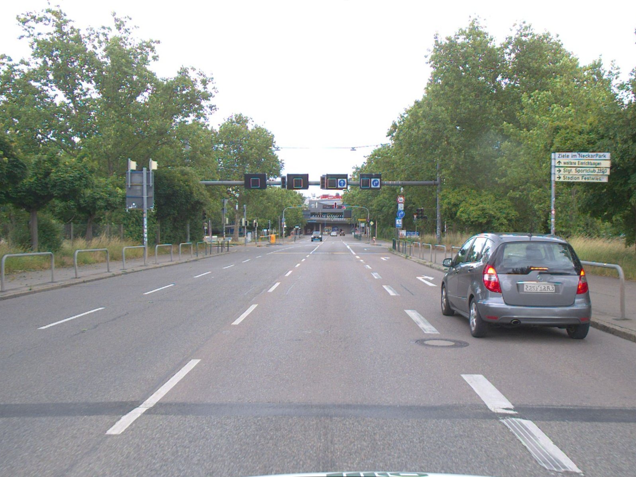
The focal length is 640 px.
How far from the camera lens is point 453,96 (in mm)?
47108

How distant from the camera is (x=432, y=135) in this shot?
47.5 metres

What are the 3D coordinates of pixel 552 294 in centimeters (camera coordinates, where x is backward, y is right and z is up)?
(-883, 327, -75)

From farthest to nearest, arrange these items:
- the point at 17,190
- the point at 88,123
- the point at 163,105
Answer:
the point at 88,123 > the point at 163,105 > the point at 17,190

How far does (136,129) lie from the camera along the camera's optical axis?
3722cm

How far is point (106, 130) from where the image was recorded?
35343 mm

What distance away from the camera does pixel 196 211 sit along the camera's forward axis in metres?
51.0

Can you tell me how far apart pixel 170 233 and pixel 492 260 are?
142 feet

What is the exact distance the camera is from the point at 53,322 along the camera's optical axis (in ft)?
37.6

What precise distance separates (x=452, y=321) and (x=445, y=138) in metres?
35.3

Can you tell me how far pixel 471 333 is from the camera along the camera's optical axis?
9895mm

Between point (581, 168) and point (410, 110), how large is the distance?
36524 mm

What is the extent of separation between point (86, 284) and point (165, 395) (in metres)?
15.3

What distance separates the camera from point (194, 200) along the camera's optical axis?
5019 centimetres

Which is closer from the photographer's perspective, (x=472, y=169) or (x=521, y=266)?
(x=521, y=266)

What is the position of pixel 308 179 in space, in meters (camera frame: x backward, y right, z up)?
(-53.99, -0.80, 4.72)

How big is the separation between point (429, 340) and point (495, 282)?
124 centimetres

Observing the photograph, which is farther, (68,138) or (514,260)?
(68,138)

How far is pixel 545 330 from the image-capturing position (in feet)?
29.8

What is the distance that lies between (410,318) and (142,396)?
6433 mm

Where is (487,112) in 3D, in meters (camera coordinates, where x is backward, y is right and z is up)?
(-45.92, 12.23, 8.69)

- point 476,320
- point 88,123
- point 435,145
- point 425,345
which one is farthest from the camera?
point 435,145

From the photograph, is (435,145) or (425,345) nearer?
(425,345)
